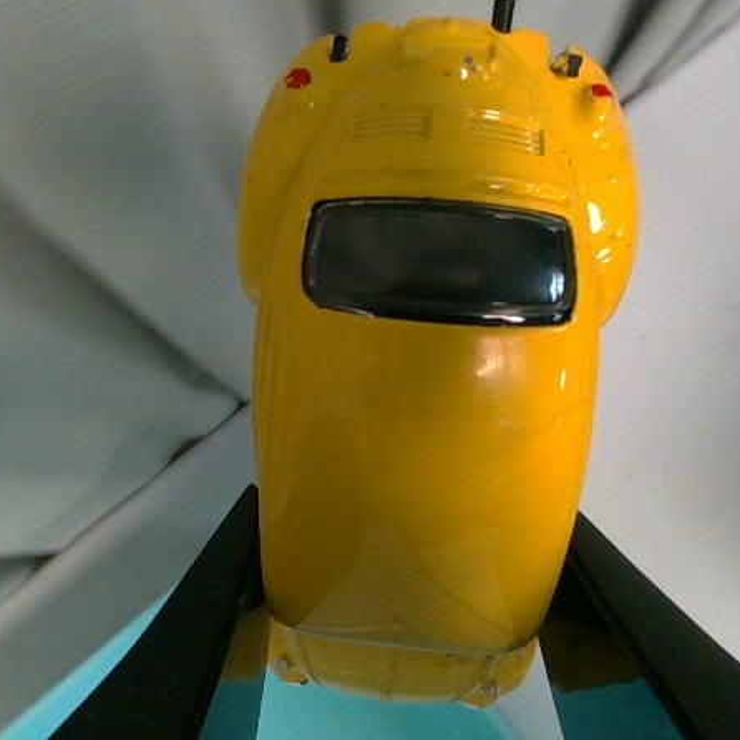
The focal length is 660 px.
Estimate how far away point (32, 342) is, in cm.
19.3
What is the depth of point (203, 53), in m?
0.151
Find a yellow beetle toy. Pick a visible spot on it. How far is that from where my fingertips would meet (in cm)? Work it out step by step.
Where the fingertips would meet: at (384, 490), depth ≈ 10.2 cm
Yellow beetle toy: at (438, 213), depth ≈ 6.6 cm
Forward = object depth - fingertip depth = 6.6 - 10.2 = -3.6 cm
Right of the fingertips ≈ 0.2 cm
Down from the fingertips ≈ -3.5 cm
Straight-line distance = sqrt(forward^2 + right^2 + down^2) = sqrt((-3.6)^2 + 0.2^2 + (-3.5)^2) = 5.0 cm
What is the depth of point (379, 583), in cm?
7.3
